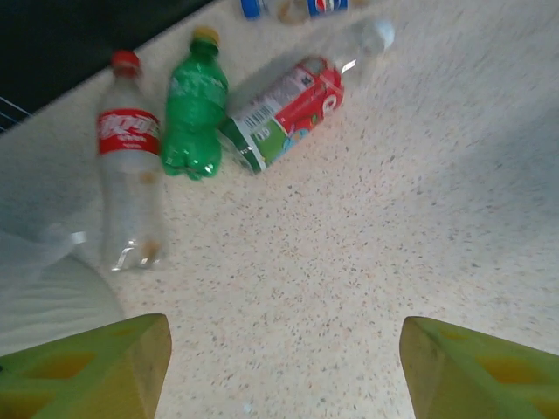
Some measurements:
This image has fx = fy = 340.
Scanning the photo from the right edge inward, does the cola bottle located at (x=129, y=192) show up earlier than the red-labelled bottle located at (x=288, y=105)?
Options: no | yes
Answer:
no
Pulling the cola bottle located at (x=129, y=192) to centre it in the picture: is the leading edge its right or left side?
Options: left | right
Answer:
right
If the image were flipped vertically, which would be further left, the green bottle located at (x=192, y=118) or the red-labelled bottle located at (x=288, y=105)?
Options: the green bottle | the red-labelled bottle
Answer:
the green bottle
If you stood beside the camera facing the same way as the lens, which side is the green bottle located at (x=192, y=118) on, left or right?
Options: right | left
Answer:
left
